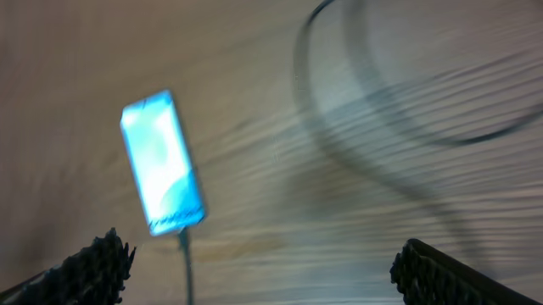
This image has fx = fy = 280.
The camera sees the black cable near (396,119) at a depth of 28 centimetres.
